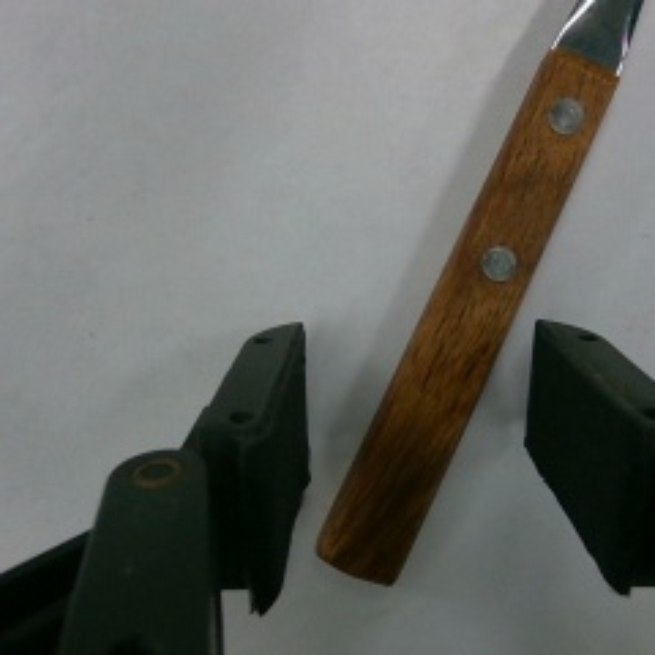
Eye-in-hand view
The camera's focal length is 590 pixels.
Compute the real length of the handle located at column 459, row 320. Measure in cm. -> 9.7 centimetres.
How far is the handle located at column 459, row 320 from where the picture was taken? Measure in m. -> 0.103 metres.
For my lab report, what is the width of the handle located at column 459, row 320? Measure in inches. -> 0.5 inches.
